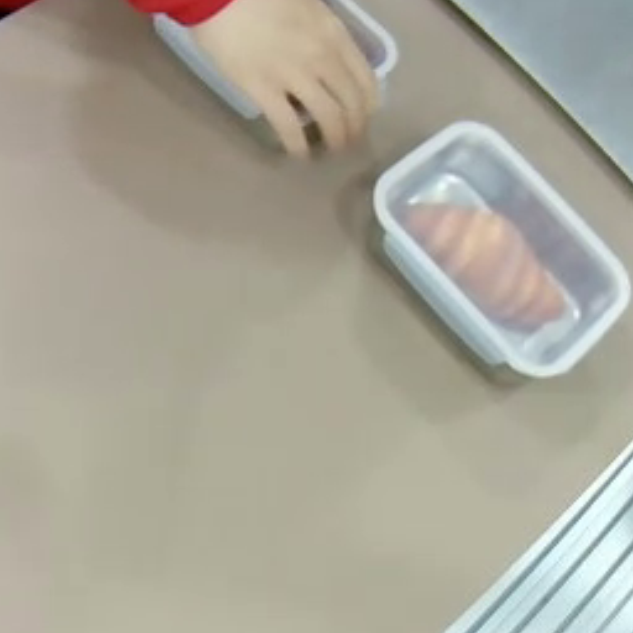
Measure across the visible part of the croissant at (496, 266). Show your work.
True span ≈ 12.7 cm
Edge pixels: (437, 202), (548, 322)
Span in pixels = √((548 − 437)² + (322 − 202)²) = 163 px
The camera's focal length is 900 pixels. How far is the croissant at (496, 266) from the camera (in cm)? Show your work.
Distance from the camera = focal length × true span / span in pixels = 900 × 12.7 / 163 = 70.1 cm
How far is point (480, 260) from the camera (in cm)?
65.7
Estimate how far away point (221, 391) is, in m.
0.625
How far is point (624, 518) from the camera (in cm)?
80.2
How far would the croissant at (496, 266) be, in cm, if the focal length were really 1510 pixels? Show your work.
Distance from the camera = focal length × true span / span in pixels = 1510 × 12.7 / 163 = 117.7 cm
